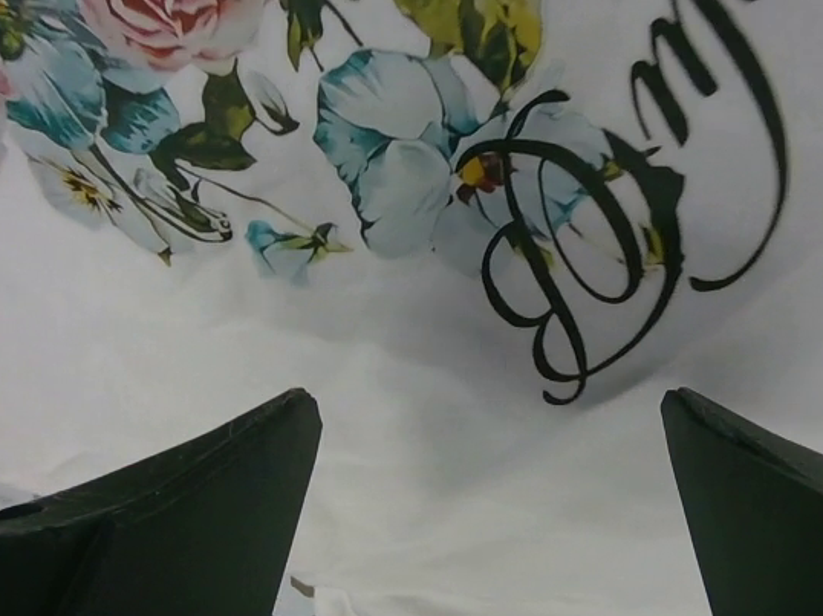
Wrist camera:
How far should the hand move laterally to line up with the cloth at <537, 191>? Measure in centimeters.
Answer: right: 1.1
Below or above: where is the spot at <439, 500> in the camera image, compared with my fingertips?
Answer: below
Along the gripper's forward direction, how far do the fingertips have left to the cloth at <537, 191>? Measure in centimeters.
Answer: 2.9
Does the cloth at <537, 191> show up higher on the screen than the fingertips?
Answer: yes
